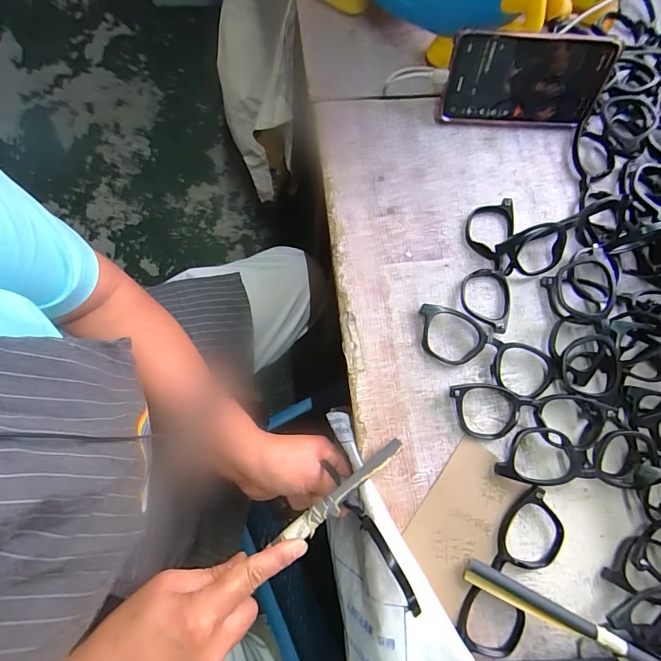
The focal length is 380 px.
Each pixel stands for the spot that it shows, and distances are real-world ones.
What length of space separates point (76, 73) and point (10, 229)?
4.624 ft

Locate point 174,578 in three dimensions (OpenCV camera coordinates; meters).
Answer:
(-0.101, 0.160, 0.245)

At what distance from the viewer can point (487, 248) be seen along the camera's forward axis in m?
0.376

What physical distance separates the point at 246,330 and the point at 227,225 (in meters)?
0.760

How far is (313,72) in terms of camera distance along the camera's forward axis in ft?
1.388

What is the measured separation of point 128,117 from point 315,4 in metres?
1.028

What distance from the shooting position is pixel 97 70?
48.10 inches

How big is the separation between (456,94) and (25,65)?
1512 millimetres

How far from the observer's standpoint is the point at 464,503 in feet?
1.064

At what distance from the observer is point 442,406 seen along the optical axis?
1.124ft

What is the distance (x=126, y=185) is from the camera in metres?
1.153

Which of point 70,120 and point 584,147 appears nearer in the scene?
point 584,147

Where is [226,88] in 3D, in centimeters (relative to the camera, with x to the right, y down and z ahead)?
(-22.9, -53.4, 83.8)

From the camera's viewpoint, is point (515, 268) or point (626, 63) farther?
point (626, 63)

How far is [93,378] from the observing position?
21.2 centimetres

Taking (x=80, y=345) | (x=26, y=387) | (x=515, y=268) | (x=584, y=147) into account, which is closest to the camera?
(x=26, y=387)

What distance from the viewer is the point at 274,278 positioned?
524mm

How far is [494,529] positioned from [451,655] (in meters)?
0.096

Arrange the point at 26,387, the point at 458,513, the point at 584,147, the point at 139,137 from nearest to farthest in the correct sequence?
the point at 26,387
the point at 458,513
the point at 584,147
the point at 139,137

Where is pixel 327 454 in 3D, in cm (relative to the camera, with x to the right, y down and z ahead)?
(-0.3, 11.2, 34.2)

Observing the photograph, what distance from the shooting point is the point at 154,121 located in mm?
1191

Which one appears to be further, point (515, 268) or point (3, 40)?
point (3, 40)

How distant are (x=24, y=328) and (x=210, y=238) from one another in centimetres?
103.0
